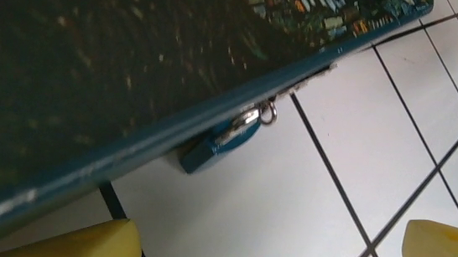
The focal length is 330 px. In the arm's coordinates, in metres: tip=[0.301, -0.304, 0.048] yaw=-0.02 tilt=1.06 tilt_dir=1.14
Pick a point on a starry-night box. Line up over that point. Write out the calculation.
Starry-night box: at (168, 12)
Spot straight below the gripper: (209, 245)
Gap right in the image ≈ -0.049 m
Gap up in the image ≈ 0.029 m
Image right, in the arm's axes = (cos(yaw), sin(yaw)) = (cos(-0.02), sin(-0.02)) = (1.000, -0.020)
Image up, in the arm's axes = (-sin(yaw), cos(yaw)) = (0.020, 1.000)
Move = gap right * image right + gap up * image up = -0.049 * (1.000, -0.020) + 0.029 * (0.020, 1.000) = (-0.048, 0.030) m
Goal = tip + move = (0.301, -0.304) + (-0.048, 0.030) = (0.253, -0.274) m
Distance to move = sqrt((-0.048)^2 + 0.030^2) = 0.057 m
Lined up already (within 0.02 m)? 0.057 >= 0.02, so no
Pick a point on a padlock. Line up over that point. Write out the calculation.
Padlock: at (220, 146)
Spot straight below the gripper: (209, 245)
Gap right in the image ≈ -0.013 m, after correcting for the viewing angle (in raw pixels, the point is right of the landing spot)
Gap up in the image ≈ 0.028 m
Image right, in the arm's axes = (cos(yaw), sin(yaw)) = (cos(-0.02), sin(-0.02)) = (1.000, -0.020)
Image up, in the arm's axes = (-sin(yaw), cos(yaw)) = (0.020, 1.000)
Move = gap right * image right + gap up * image up = -0.013 * (1.000, -0.020) + 0.028 * (0.020, 1.000) = (-0.012, 0.028) m
Goal = tip + move = (0.301, -0.304) + (-0.012, 0.028) = (0.289, -0.276) m
Distance to move = sqrt((-0.012)^2 + 0.028^2) = 0.030 m
Lined up already (within 0.02 m)? 0.030 >= 0.02, so no
